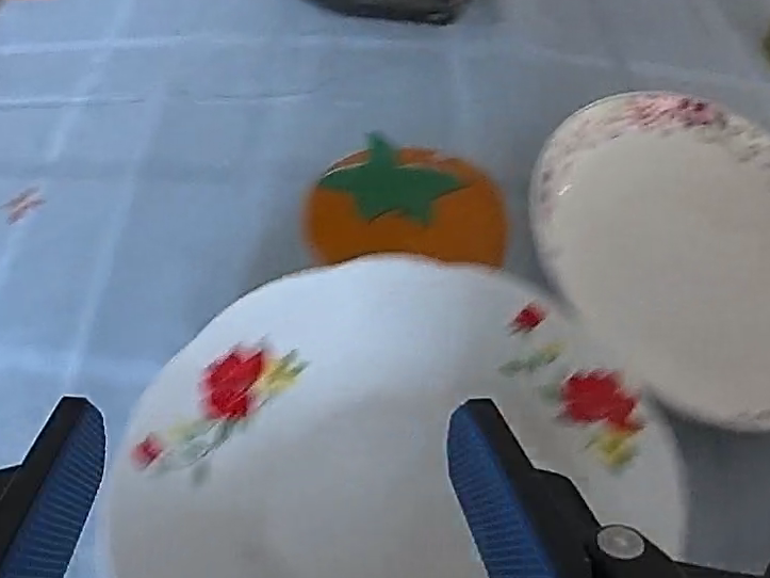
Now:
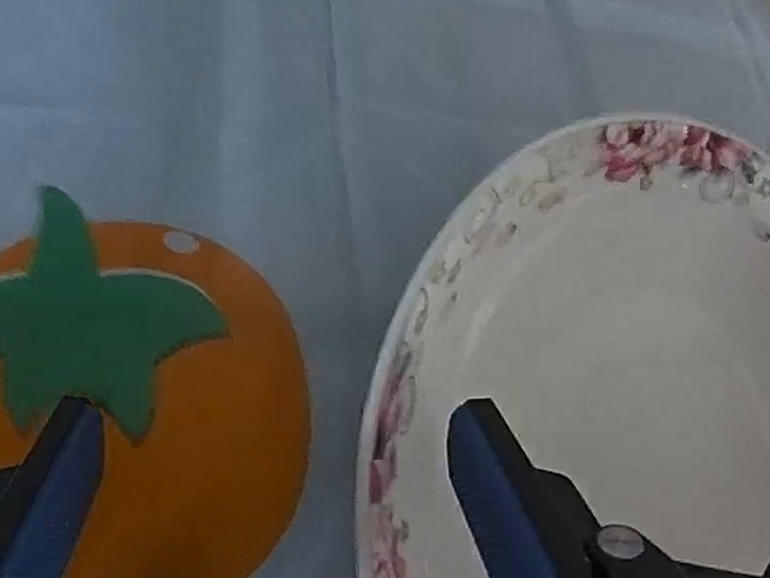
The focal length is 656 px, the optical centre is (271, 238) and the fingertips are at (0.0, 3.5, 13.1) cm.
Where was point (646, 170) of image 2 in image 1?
[662, 124]
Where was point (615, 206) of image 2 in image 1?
[649, 144]
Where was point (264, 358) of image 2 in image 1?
[483, 197]
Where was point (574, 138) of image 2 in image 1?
[616, 101]
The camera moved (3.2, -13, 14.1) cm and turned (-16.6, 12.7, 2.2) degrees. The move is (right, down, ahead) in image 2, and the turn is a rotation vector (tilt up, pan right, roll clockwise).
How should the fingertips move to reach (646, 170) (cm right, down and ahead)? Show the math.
In image 1: (662, 124)
Lens distortion: too large to triangulate
Depth by eye ≈ 14.9 cm
Right of the camera ≈ 9.7 cm
Down from the camera ≈ -1.8 cm
Offset = (right, down, depth) - fingertips = (9.7, -1.8, 14.9) - (0.0, 3.5, 13.1) = (9.7, -5.3, 1.8) cm
Is that point where the fingertips would close? no
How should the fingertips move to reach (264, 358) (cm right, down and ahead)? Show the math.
In image 1: (483, 197)
Lens distortion: small
Without the rotation = (483, 197) rotated by (16.6, -12.7, -2.2) degrees = (333, -3)
Parallax in y = -3 - 358 = -361 px
Pixels from centre = -3 - 238 = -241 px
Depth = (focal length · move down - pixels from centre · move ahead) / parallax = (656 · (-13) - (-241) · 14.1) / (-361) = (-8528 - (-3398.1)) / (-361) = -5129.9 / (-361) = 14.2 cm
Right of the camera = (x - centre x) · depth / focal length = (264 - 271) · 14.2 / 656 = -0.2 cm
Down from the camera = (y - centre y) · depth / focal length = (358 - 238) · 14.2 / 656 = 2.6 cm
Offset = (right, down, depth) - fingertips = (-0.2, 2.6, 14.2) - (0.0, 3.5, 13.1) = (-0.2, -0.9, 1.1) cm
Is that point where the fingertips would close? maybe
